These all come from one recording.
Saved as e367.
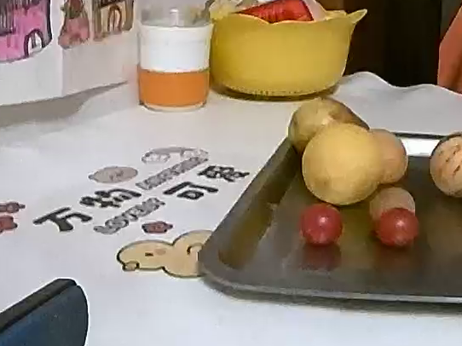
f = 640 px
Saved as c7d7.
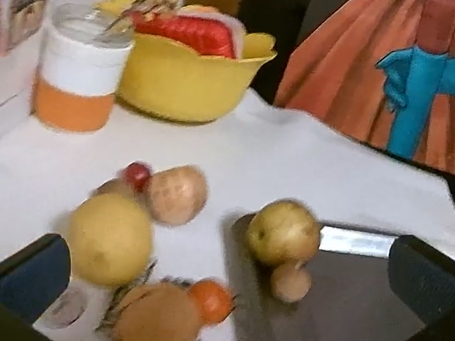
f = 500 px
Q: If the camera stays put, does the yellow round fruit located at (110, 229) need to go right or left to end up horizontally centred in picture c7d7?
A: right
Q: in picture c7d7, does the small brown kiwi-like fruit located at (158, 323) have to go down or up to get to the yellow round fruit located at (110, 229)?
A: up
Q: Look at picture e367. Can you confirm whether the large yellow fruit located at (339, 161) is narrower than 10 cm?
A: yes
